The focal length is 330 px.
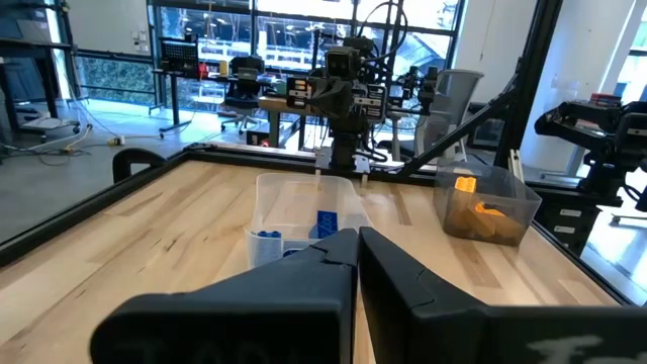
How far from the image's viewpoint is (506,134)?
0.72 metres

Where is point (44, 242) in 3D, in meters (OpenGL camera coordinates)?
(-0.358, -0.072, -0.411)

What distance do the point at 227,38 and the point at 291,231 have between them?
4.17m

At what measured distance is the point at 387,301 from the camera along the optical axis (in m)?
0.07

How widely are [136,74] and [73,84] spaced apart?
29.72 inches

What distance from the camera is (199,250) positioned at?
432mm

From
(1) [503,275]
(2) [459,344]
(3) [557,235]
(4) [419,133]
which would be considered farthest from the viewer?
(4) [419,133]

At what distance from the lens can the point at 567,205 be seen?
0.75m

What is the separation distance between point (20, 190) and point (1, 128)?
3.113 ft

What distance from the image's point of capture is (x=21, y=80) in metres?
3.37

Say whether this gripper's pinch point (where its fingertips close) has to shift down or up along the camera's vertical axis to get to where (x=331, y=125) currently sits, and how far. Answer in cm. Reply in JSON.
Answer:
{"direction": "up", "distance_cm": 15.2}

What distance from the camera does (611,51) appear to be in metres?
3.47

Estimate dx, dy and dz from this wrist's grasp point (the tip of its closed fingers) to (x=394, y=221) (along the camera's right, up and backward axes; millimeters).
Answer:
(108, -45, -463)

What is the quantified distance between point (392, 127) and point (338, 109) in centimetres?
194.2

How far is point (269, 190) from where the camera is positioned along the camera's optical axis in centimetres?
64.1

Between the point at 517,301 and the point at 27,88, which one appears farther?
the point at 27,88

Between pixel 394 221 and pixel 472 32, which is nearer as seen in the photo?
pixel 394 221

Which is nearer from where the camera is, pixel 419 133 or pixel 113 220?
pixel 113 220

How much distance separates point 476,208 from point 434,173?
288mm

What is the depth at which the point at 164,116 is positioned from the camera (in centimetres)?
441.4

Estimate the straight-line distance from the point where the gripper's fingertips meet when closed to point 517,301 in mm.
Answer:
383

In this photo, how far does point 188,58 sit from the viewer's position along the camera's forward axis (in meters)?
3.75

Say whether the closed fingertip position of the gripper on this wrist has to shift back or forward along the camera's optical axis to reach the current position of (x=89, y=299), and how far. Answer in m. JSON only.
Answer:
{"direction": "forward", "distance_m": 0.220}

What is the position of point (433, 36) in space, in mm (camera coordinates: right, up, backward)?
(1346, 1877, -4118)

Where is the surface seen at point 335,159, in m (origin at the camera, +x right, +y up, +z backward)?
(0.019, 0.060, -0.764)

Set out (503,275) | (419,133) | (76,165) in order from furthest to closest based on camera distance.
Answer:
(76,165), (419,133), (503,275)

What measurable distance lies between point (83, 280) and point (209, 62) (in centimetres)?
400.6
